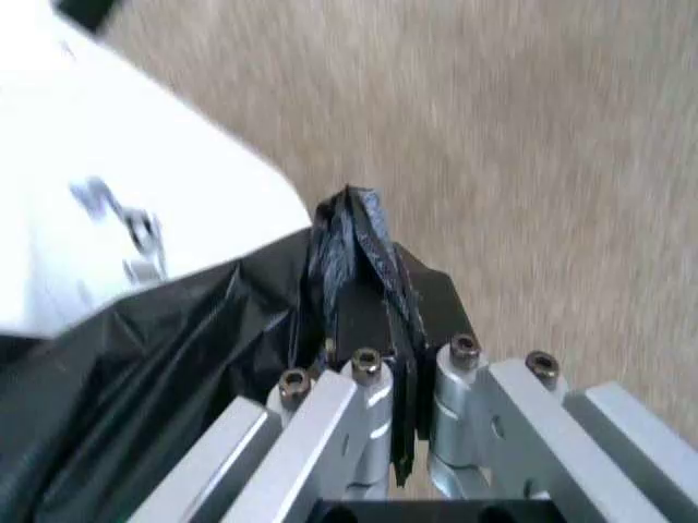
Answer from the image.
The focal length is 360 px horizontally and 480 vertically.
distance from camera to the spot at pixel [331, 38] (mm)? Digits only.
353
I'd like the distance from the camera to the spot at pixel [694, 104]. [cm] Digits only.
25.5
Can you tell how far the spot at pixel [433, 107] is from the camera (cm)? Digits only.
31.7
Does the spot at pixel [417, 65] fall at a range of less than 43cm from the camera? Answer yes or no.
Yes.
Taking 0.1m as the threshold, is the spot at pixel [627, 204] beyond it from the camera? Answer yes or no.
Yes.
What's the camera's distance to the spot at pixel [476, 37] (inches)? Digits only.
12.1
